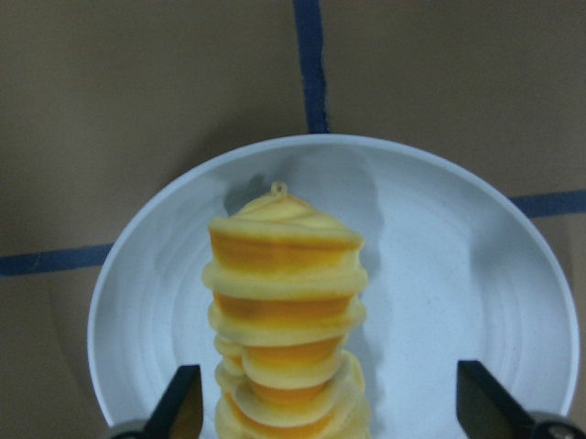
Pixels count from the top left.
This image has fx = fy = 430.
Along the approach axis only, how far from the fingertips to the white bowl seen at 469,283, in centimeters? 2.8 centimeters.
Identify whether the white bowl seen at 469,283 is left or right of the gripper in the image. Right.
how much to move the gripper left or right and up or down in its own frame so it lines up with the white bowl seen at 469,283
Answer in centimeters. Right by 6.4 centimeters, up by 2.7 centimeters.
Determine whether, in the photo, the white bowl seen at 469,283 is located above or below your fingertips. Above.
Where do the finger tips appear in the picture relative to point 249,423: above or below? Above.
